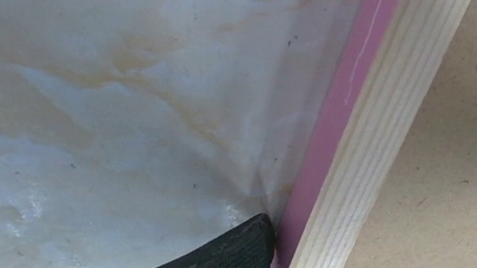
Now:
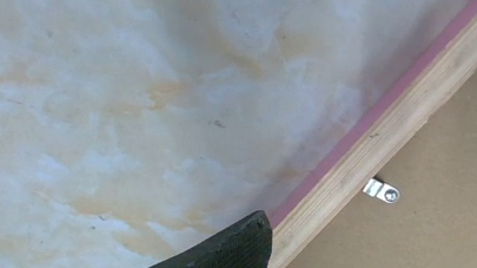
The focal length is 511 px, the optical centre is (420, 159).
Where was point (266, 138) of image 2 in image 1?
out of view
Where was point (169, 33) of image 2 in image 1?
out of view
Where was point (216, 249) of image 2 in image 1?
on the gripper
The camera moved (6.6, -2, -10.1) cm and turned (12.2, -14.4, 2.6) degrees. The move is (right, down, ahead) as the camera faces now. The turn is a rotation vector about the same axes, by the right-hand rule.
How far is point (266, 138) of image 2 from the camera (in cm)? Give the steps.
Same point in image 1: out of view, so can't triangulate
Estimated depth ≈ 21.6 cm
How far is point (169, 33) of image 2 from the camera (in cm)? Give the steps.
Same point in image 1: out of view, so can't triangulate
Estimated depth ≈ 19.5 cm
